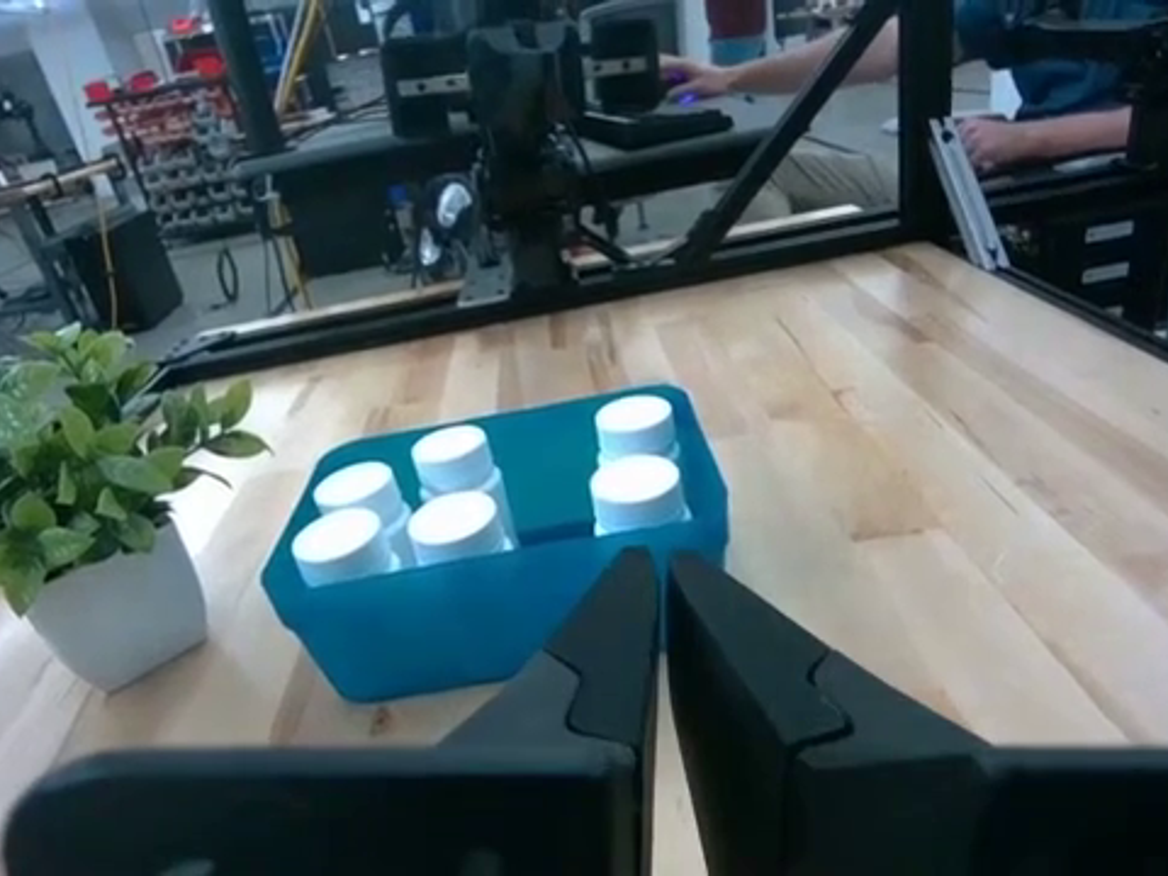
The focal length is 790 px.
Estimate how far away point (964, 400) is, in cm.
48.6
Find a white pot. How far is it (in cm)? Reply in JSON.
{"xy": [120, 616], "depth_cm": 35.6}
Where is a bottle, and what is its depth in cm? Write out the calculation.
Location: (638, 490)
Opposite edges: (593, 500), (679, 484)
Span in the image = √((679 − 593)² + (500 − 484)²) = 87 px
Real span ≈ 3.4 cm
Depth = focal length × real span ÷ span in the image = 790 × 3.4 ÷ 87 = 30.9 cm
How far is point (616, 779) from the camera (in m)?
0.036
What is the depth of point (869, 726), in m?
0.060
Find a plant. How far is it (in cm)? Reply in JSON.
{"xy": [49, 434], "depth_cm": 30.8}
